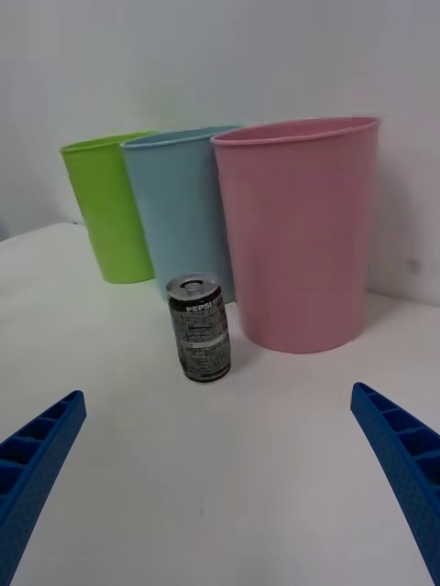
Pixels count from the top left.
Operator: Give me the width of the can at pixel (200, 327), please. Reply in plain English.
Robot: Roughly 2.0 in.
Operator: What's the depth to the green bin at pixel (110, 207)? Reply in plain English.
Robot: It's about 21.6 in away.
Operator: Guess the length of the can at pixel (200, 327). Reply in plain English.
Robot: That's around 4.4 in.
Operator: What's nearer the camera in this picture, the pink bin at pixel (302, 233) or the light blue bin at pixel (179, 207)? Reply in plain English.
Robot: The pink bin is closer.
